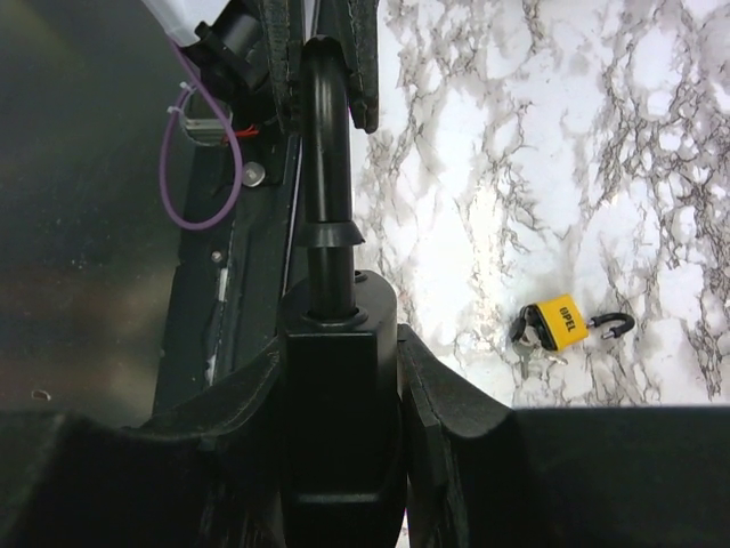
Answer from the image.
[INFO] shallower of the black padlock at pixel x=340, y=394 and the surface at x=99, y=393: the black padlock at pixel x=340, y=394
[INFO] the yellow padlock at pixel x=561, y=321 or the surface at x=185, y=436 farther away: the yellow padlock at pixel x=561, y=321
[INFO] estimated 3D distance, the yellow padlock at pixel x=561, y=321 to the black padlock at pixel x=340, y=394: 14.8 in
